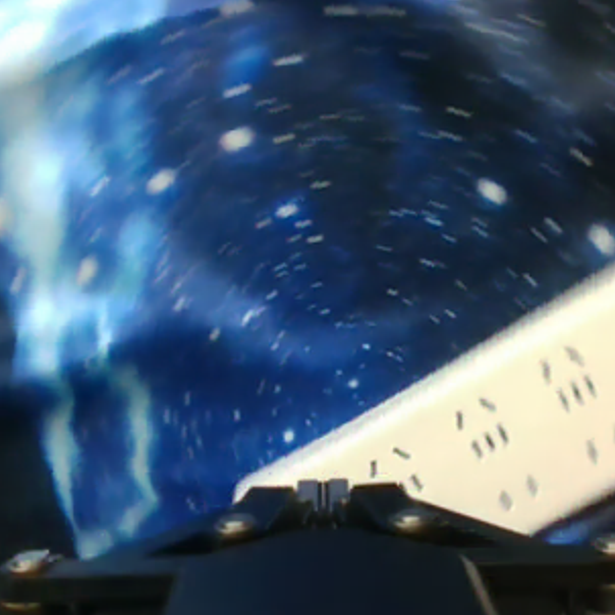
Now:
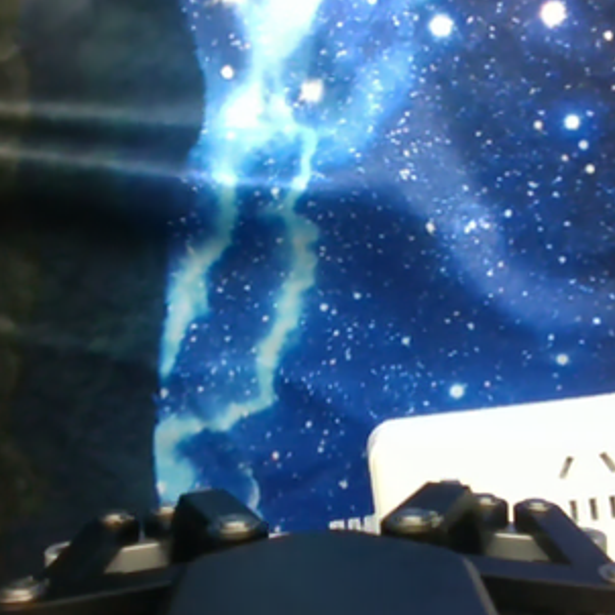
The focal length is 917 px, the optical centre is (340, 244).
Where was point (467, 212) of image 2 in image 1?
[241, 308]
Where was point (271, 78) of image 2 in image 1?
[52, 274]
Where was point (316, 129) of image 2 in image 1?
[102, 296]
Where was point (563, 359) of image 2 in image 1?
[354, 383]
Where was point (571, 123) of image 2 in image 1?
[286, 212]
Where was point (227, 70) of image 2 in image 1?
[15, 283]
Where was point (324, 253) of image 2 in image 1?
[149, 380]
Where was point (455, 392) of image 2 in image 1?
[288, 437]
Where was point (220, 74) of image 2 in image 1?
[13, 284]
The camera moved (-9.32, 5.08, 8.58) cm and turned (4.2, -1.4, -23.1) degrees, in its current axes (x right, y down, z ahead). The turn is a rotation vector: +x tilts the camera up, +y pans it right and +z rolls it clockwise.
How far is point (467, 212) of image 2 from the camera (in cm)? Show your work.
In image 1: (241, 308)
Lens distortion: small
With the camera's turn undone = (241, 308) rotated by (-4.2, 1.4, 23.1) degrees = (232, 334)
Disparity in x = 232 - 467 = -235 px
Pixels from centre = 232 - 340 = -108 px
Depth = (focal length * move right - pixels from centre * move ahead) / disparity = (917 * (-9.32) - (-108) * 8.58) / (-235) = (-8546.44 - (-926.64)) / (-235) = -7619.8 / (-235) = 32.4 cm
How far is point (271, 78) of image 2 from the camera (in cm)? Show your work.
In image 1: (52, 274)
Lens distortion: small
With the camera's turn undone = (52, 274) rotated by (-4.2, 1.4, 23.1) degrees = (74, 229)
Disparity in x = 74 - 271 = -197 px
Pixels from centre = 74 - 340 = -266 px
Depth = (focal length * move right - pixels from centre * move ahead) / disparity = (917 * (-9.32) - (-266) * 8.58) / (-197) = (-8546.44 - (-2282.28)) / (-197) = -6264.16 / (-197) = 31.8 cm
